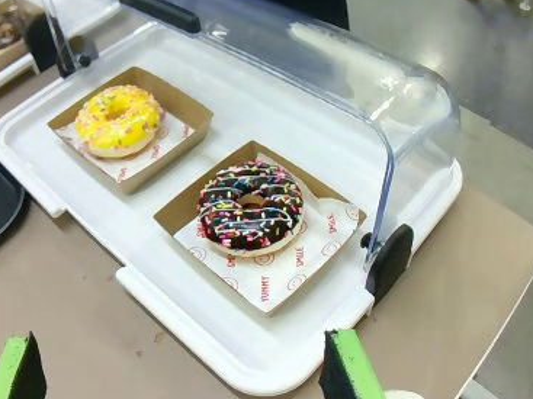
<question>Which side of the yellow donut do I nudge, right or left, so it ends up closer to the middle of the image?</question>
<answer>left</answer>
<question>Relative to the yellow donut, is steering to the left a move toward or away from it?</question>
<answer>toward</answer>
